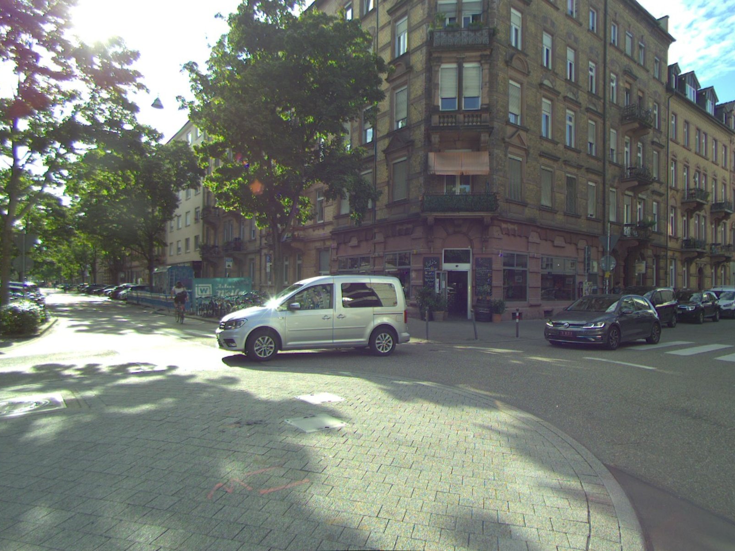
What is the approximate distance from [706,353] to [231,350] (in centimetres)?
1100

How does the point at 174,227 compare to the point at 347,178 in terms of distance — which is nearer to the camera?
the point at 347,178

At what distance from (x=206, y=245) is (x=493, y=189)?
31.0 metres

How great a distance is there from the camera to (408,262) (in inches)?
829

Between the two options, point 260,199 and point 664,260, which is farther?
point 664,260

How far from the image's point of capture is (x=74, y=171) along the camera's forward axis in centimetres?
1749

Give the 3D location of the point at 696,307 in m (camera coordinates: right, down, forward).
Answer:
(16.60, 1.57, 22.55)

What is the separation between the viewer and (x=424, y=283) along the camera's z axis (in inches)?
787

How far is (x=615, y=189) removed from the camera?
27.5 metres

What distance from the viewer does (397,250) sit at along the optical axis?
24.0 metres

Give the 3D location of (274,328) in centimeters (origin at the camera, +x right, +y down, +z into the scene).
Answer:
(-194, 107, 946)

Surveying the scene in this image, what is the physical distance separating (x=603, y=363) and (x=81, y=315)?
2135 cm

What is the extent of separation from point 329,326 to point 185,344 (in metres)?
3.91

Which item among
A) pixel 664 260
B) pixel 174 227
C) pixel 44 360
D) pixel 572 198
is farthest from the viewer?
pixel 174 227

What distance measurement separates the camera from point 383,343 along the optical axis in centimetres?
1027

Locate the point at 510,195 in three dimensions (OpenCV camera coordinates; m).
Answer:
(6.70, -3.59, 21.06)

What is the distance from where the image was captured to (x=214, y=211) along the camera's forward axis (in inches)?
1675

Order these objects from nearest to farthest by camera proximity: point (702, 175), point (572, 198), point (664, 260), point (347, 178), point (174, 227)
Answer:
point (347, 178), point (572, 198), point (664, 260), point (702, 175), point (174, 227)

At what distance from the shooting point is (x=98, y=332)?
13896mm

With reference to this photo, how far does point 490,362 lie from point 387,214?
14.2m

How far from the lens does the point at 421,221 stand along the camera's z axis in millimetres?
20495

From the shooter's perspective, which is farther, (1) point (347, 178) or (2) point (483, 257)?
(2) point (483, 257)

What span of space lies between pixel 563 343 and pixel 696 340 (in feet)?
14.6
